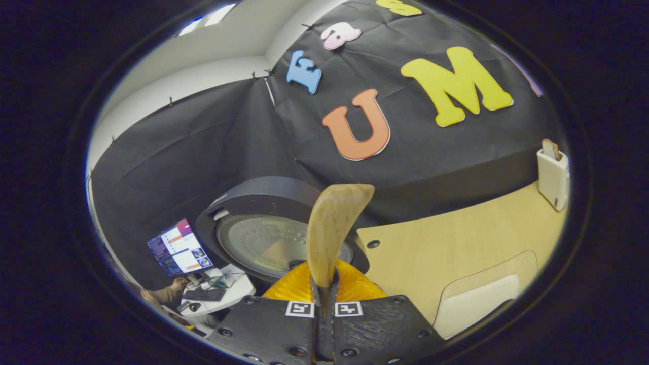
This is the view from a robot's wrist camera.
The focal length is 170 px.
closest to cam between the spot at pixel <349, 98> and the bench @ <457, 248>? Depth-wise, of the spot at pixel <349, 98> and the bench @ <457, 248>, the nearer is the bench @ <457, 248>.
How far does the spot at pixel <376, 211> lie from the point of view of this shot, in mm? The camera sees the spot at pixel <376, 211> at a depth of 818mm.
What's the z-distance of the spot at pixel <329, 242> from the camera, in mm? The distance from the camera to the spot at pixel <329, 242> is 92mm.
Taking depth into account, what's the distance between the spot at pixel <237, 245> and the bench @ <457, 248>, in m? Measured in 3D, the distance from the spot at pixel <237, 245> to the bench @ <457, 248> is 0.526m.
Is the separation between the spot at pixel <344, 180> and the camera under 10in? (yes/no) No
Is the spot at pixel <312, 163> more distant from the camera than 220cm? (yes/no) No
